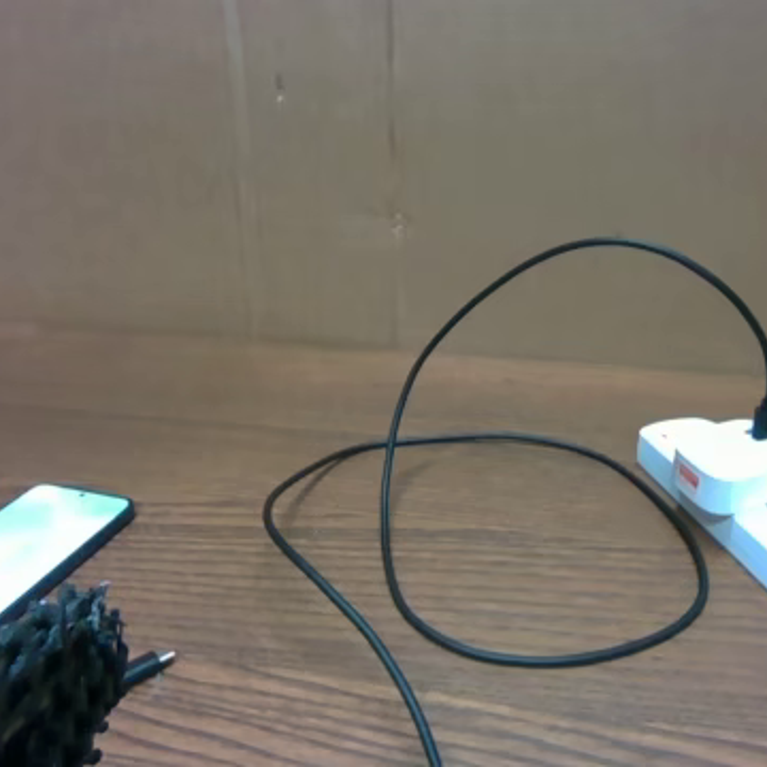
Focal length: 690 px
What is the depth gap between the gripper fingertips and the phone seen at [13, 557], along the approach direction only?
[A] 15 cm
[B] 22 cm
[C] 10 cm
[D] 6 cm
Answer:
[B]
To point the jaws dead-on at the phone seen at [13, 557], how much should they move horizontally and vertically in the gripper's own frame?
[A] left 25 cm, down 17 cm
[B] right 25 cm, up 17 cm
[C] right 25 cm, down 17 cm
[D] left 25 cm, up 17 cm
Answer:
[A]
